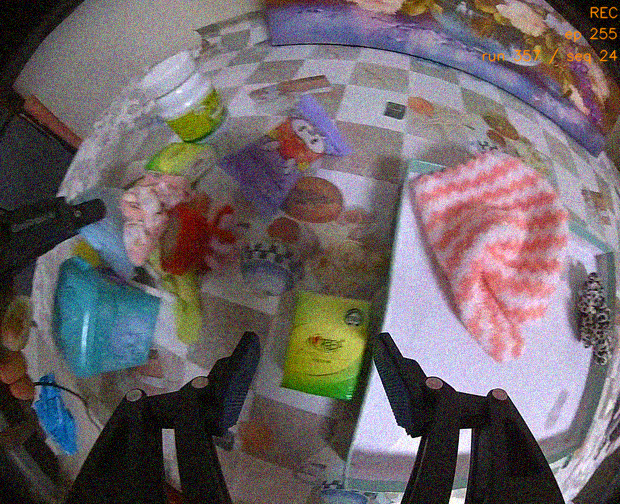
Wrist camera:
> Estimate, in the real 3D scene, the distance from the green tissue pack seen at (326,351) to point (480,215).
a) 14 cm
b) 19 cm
a
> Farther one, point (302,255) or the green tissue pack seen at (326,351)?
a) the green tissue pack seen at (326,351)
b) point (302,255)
b
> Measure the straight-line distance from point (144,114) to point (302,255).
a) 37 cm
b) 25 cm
a
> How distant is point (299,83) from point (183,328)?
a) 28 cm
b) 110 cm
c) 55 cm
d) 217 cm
a
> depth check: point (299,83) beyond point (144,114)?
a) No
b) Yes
a
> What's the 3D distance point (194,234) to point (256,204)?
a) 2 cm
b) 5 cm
b
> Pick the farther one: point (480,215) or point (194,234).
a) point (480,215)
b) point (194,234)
b
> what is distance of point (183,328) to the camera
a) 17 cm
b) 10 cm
a
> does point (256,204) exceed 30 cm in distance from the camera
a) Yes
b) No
b
